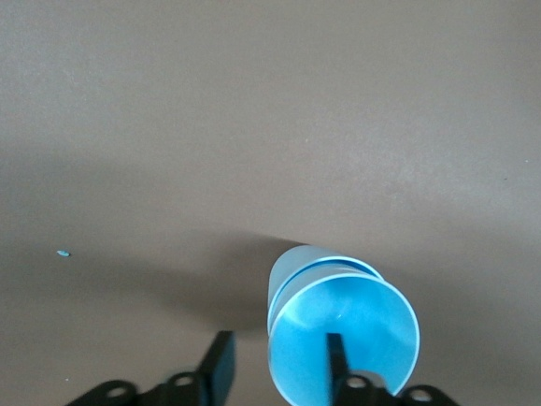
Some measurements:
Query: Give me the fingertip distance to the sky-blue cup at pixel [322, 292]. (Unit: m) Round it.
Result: 0.11 metres
